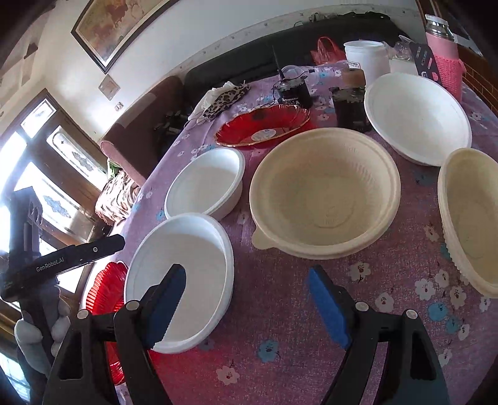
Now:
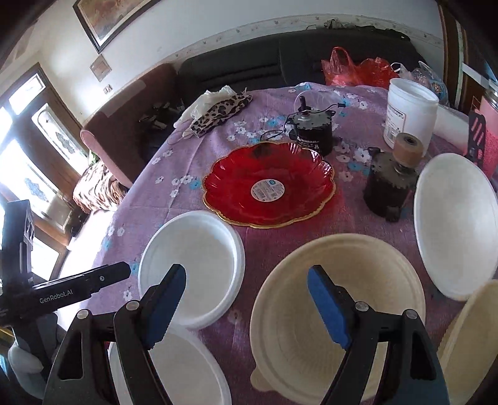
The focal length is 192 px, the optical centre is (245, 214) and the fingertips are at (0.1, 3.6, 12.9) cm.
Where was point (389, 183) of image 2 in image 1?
[344, 101]
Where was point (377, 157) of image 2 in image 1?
[337, 92]
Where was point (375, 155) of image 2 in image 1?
[335, 91]
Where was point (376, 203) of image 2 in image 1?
[345, 124]
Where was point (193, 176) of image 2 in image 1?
[208, 144]
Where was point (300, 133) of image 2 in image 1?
[283, 95]
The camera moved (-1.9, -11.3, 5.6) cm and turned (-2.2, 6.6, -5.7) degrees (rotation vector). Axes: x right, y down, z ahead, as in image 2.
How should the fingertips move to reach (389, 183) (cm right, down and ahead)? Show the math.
Same point in image 1: (344, 101)
Lens distortion: too large to triangulate
Depth by eye ≈ 14.8 cm
Right of the camera ≈ 14.2 cm
Down from the camera ≈ -3.0 cm
From the fingertips = (right, down, depth) - fingertips = (14.2, -3.0, 14.8) - (0.1, 3.6, 12.9) = (14.1, -6.6, 1.9) cm
Is that point where the fingertips would close? no
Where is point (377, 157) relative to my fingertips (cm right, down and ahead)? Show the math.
Same point in image 1: (337, 92)
Lens distortion: too large to triangulate
Depth by eye ≈ 16.9 cm
Right of the camera ≈ 14.7 cm
Down from the camera ≈ -6.4 cm
From the fingertips = (right, down, depth) - fingertips = (14.7, -6.4, 16.9) - (0.1, 3.6, 12.9) = (14.6, -10.0, 4.0) cm
Is that point where the fingertips would close? no
